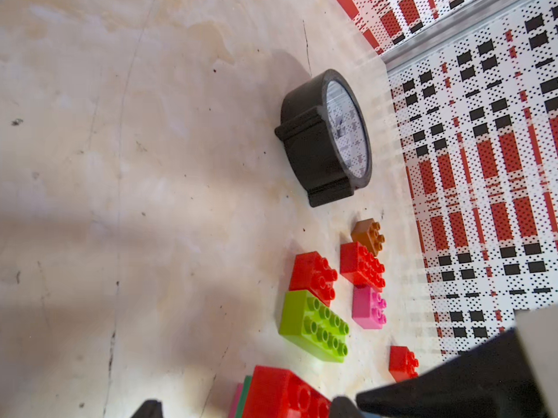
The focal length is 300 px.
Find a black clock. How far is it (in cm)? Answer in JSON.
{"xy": [320, 131], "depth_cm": 24.0}
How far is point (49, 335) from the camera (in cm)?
11.1
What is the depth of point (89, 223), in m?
0.128
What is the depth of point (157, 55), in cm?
17.1
